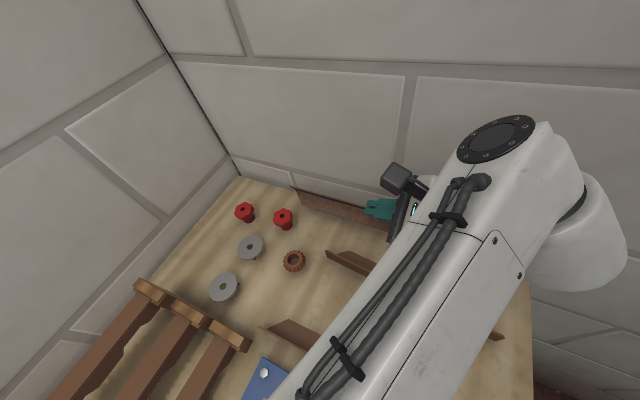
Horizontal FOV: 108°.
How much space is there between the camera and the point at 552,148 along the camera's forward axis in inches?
5.50

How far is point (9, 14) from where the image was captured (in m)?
0.253

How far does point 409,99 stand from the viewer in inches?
11.28

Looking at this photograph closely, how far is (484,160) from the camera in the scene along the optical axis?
15.0 centimetres

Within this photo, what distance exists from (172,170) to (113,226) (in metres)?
0.135

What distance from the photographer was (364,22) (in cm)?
24.4

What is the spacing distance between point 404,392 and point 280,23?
35.7 cm

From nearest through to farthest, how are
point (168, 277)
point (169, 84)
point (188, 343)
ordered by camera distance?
point (188, 343) < point (169, 84) < point (168, 277)

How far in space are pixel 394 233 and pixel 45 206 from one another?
466mm

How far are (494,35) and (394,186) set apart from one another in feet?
0.517

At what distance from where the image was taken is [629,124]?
0.710 ft

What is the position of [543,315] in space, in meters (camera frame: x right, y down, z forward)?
(0.500, 0.259, 0.527)

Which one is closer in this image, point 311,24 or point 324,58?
point 311,24

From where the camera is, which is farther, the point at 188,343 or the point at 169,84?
the point at 169,84

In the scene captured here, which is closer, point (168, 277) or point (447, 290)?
point (447, 290)

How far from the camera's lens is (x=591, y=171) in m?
0.260

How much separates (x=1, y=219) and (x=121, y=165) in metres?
0.140

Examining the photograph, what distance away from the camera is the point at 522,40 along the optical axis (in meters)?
0.204

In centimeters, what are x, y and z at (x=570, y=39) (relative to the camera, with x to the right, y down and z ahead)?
(20.4, -13.1, 19.2)

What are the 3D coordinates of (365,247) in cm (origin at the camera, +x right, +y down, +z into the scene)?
(8.4, 8.8, 43.5)

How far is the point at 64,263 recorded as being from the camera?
13.74 inches

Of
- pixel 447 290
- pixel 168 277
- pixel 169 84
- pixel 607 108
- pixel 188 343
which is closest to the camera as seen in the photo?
pixel 447 290

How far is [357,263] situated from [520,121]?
317 millimetres
